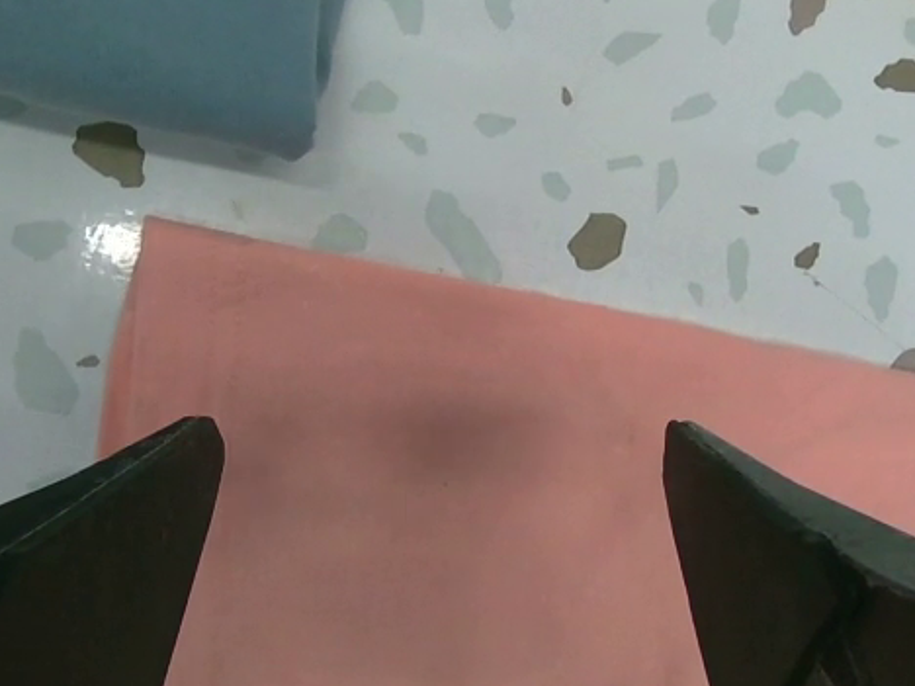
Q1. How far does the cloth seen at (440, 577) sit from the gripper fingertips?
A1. roughly 0.074 metres

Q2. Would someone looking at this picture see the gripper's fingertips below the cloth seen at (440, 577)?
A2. no

